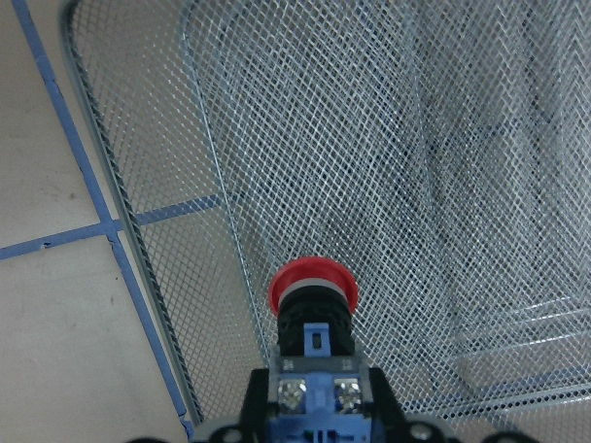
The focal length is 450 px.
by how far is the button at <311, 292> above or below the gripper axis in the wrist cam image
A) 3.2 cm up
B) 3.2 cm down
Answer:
A)
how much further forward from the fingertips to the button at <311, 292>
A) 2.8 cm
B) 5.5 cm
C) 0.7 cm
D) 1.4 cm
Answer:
A)
